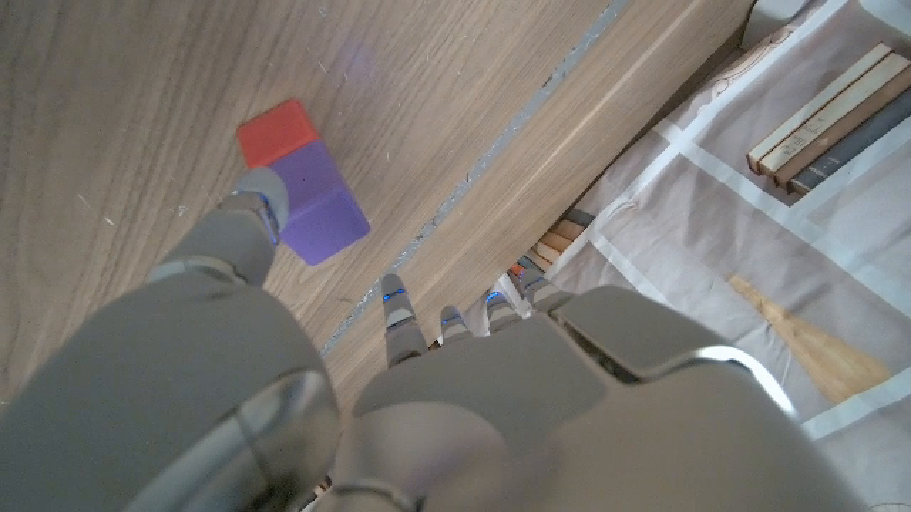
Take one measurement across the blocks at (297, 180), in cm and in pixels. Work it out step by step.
Physical span ≈ 8.8 cm
Edges: (262, 115), (337, 252)
Span in pixels = √((337 - 262)² + (252 - 115)²) = 156 px
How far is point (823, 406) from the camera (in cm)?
33.8
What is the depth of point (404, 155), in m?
0.270
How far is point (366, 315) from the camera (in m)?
0.426
